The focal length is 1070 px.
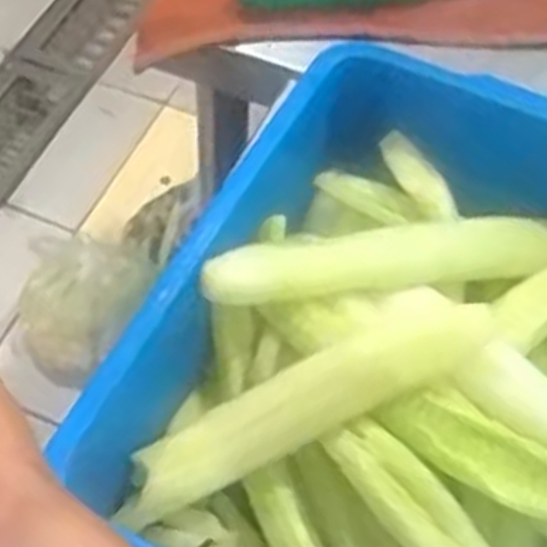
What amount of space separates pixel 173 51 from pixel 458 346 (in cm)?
30.5

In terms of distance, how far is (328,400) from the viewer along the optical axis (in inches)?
19.28

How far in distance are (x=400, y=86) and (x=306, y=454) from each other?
0.671 ft

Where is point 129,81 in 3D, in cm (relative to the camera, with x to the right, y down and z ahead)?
(-24.3, -32.2, 179.8)

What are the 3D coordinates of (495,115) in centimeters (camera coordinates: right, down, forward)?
(11.3, -8.0, 55.6)

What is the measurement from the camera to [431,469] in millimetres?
473

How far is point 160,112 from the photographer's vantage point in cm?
177.3

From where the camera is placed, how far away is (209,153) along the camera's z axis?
0.784 m

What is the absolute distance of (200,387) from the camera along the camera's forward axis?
0.510 metres

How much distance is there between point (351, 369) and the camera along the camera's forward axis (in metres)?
0.493

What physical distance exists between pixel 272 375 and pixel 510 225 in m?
0.148

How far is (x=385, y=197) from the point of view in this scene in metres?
0.567

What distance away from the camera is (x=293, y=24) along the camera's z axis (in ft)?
2.214

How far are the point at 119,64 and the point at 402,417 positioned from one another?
1420 mm

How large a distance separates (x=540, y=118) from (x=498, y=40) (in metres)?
0.154

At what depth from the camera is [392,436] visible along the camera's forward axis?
1.577 ft

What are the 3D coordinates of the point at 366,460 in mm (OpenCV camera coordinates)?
(41, 82, 472)
